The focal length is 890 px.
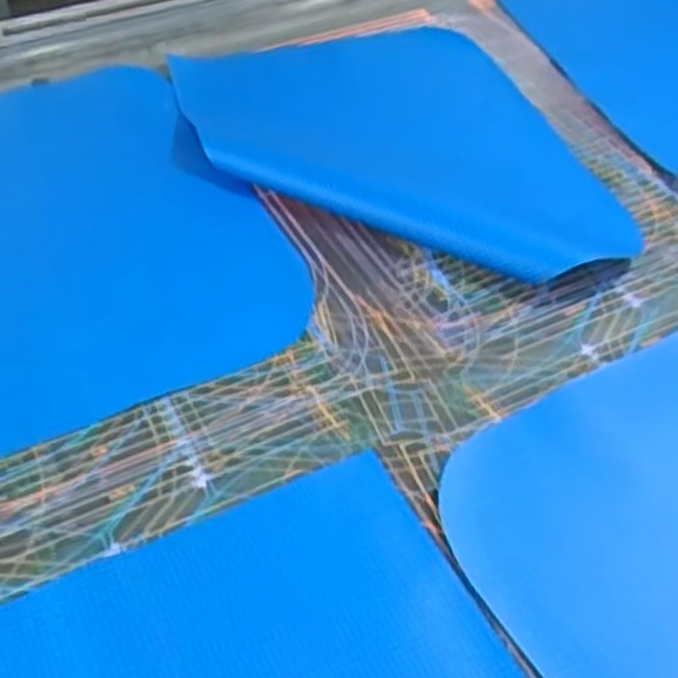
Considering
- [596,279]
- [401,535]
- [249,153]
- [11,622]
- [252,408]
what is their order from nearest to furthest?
[11,622] < [401,535] < [252,408] < [596,279] < [249,153]

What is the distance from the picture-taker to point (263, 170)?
0.82 metres

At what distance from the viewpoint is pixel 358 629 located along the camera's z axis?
1.777ft

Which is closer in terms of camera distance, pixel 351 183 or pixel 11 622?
pixel 11 622

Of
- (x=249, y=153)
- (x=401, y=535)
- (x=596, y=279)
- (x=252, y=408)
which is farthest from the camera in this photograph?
(x=249, y=153)

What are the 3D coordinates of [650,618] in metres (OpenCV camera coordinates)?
(0.191, 0.171, 0.556)

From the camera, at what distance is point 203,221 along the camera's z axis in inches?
30.91

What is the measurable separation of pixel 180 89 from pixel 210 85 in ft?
0.11

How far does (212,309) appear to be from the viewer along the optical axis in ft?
2.37

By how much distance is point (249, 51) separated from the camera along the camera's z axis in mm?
993

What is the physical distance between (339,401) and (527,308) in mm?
182

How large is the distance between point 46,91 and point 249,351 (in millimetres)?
427

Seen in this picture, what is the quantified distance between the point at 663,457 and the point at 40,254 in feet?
1.73

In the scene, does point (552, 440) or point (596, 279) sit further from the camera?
point (596, 279)

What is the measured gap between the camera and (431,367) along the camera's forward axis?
680 mm

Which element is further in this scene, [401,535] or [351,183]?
[351,183]

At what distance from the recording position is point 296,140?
856 millimetres

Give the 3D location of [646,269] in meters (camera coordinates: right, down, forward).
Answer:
(0.260, -0.059, 0.759)

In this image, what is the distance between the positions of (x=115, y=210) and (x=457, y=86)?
38.5 centimetres

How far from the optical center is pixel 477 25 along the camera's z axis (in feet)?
3.35

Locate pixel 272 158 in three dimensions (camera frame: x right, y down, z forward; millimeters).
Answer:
(-63, -170, 834)

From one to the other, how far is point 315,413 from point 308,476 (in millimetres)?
55

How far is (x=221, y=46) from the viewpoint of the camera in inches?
39.06
